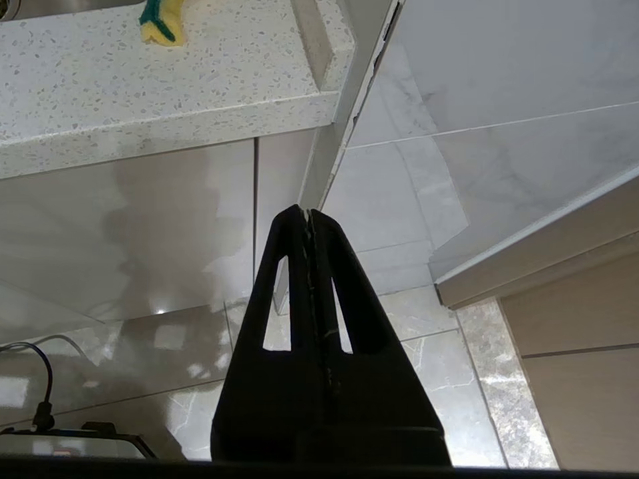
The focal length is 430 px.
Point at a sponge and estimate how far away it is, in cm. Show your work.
Location: (160, 23)
Opposite edges: (139, 22), (181, 22)
Apparent span = 181 - 139 = 42 px
Physical span ~ 2.8 cm
Distance = focal length * physical span / apparent span = 430 * 2.8 / 42 = 28.7 cm
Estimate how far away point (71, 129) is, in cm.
28.0
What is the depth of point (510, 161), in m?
0.467
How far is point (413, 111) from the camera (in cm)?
32.9
